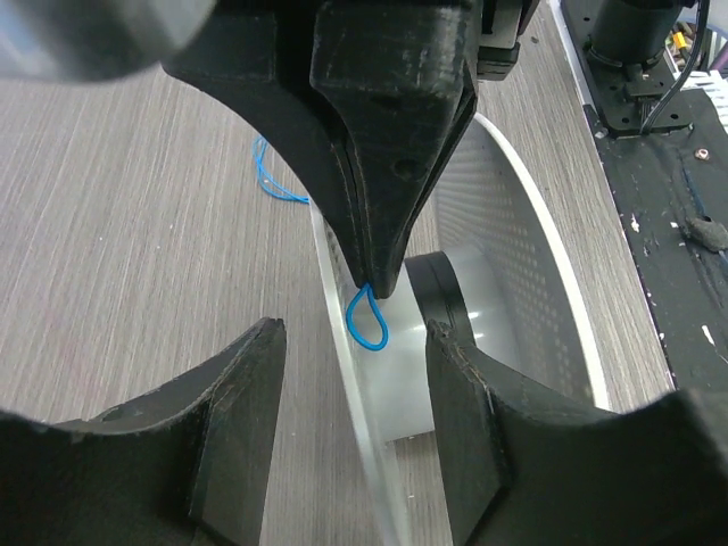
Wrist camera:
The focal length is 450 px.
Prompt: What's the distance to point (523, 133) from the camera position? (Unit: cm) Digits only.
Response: 39.8

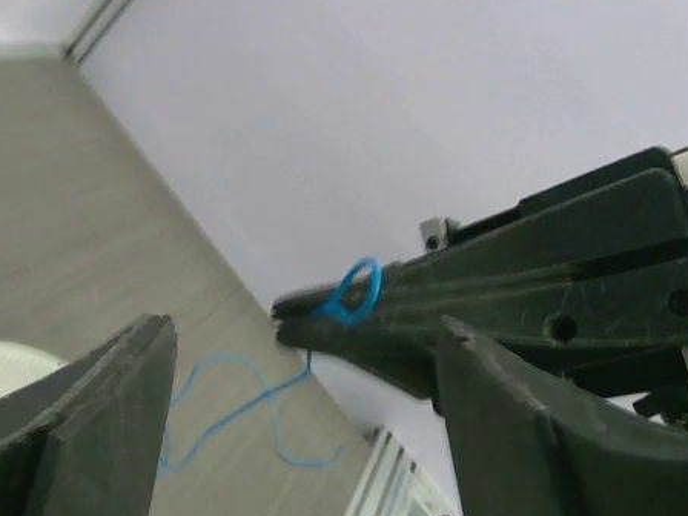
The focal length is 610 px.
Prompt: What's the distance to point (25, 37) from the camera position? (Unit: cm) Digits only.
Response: 78.1

